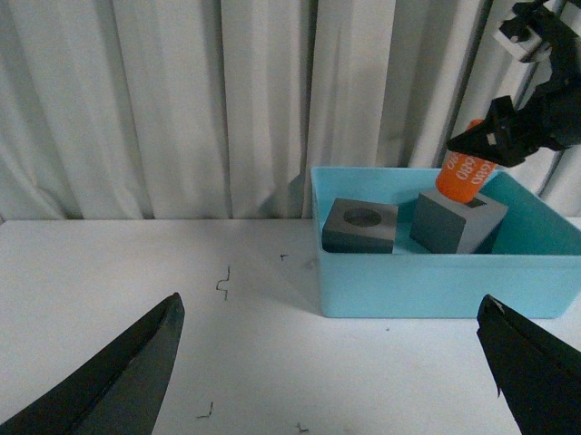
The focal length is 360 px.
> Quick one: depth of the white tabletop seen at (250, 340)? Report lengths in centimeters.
41.2 centimeters
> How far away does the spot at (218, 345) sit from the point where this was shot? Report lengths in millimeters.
406 millimeters
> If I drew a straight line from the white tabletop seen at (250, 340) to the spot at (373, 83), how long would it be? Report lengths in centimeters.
37.8 centimeters
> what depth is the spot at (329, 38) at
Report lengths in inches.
18.1 inches
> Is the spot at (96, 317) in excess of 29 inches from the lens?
no
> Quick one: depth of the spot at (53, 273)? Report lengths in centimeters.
51.0 centimeters
